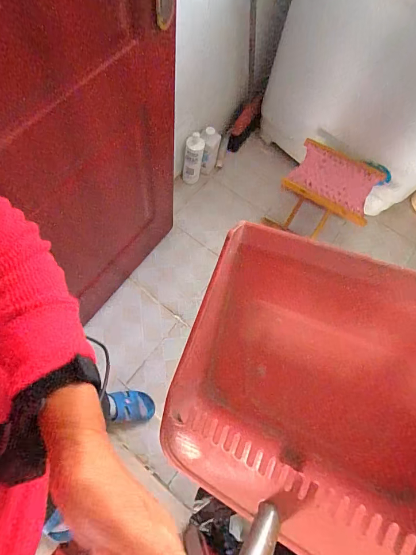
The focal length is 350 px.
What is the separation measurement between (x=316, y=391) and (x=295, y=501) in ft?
0.348

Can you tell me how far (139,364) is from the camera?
1.252 meters

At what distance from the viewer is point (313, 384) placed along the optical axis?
0.381 metres

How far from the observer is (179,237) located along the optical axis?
141.8cm

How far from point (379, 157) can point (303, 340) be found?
1.328 meters

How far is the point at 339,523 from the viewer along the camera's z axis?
0.300 m

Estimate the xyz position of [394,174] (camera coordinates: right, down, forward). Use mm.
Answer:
(703, -390, 1312)

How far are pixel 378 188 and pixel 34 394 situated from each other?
4.781 ft

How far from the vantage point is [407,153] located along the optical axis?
1.266 m

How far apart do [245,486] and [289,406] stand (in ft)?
0.322

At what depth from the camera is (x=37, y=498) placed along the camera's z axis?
31.9 cm

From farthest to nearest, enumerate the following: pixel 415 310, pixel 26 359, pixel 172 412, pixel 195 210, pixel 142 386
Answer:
pixel 195 210, pixel 142 386, pixel 172 412, pixel 415 310, pixel 26 359

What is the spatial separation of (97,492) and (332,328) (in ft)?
0.850

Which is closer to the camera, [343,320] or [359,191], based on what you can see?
[343,320]

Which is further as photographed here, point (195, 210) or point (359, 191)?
point (195, 210)

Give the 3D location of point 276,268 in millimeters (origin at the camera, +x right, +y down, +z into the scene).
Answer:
(74, -11, 380)

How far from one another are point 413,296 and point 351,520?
196 mm

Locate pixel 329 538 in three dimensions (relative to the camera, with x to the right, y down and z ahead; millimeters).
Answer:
(99, 212, 304)

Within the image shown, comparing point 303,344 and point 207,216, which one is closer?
point 303,344

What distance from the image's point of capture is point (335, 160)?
49.75 inches

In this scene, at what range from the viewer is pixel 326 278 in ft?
1.203

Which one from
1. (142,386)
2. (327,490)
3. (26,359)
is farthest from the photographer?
(142,386)

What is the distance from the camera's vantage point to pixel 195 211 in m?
1.652
